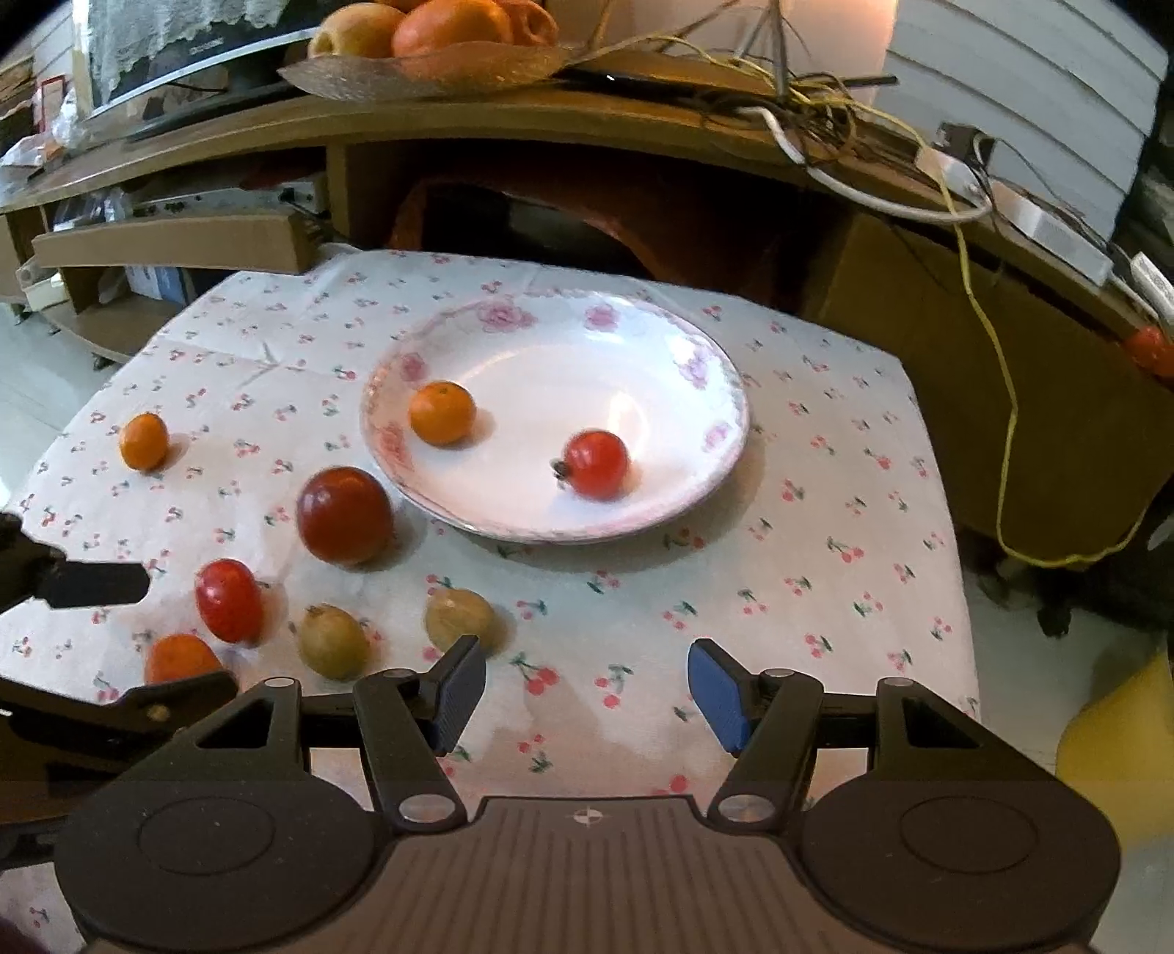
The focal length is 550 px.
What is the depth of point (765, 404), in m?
0.295
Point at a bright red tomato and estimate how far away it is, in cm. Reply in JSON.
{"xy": [229, 601], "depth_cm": 17.7}
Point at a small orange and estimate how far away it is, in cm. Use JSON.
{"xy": [144, 439], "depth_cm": 22.3}
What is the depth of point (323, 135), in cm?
31.1
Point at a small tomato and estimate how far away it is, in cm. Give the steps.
Position in the image: (596, 464)
Endpoints: (578, 496), (617, 436)
Size in pixels = √((617 - 578)² + (496 - 436)²) = 72 px
Physical size ≈ 3.0 cm
Depth = focal length · physical size / size in pixels = 550 · 3.0 / 72 = 22.9 cm
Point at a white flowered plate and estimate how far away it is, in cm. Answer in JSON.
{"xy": [507, 315], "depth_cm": 29.6}
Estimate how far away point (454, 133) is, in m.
0.309
